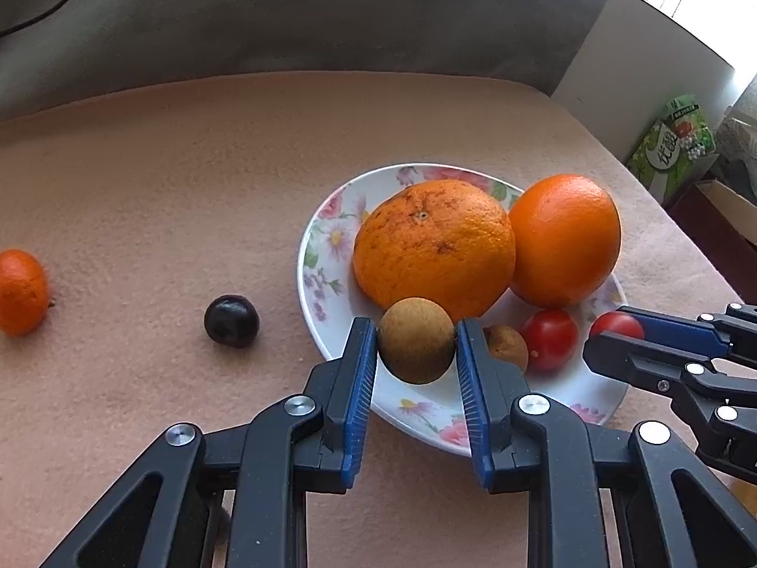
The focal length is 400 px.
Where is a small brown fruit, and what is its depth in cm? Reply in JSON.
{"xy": [415, 333], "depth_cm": 11.2}
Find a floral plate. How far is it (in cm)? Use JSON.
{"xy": [429, 412], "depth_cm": 14.3}
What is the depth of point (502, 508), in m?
0.137
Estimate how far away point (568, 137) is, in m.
0.403
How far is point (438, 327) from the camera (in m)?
0.115
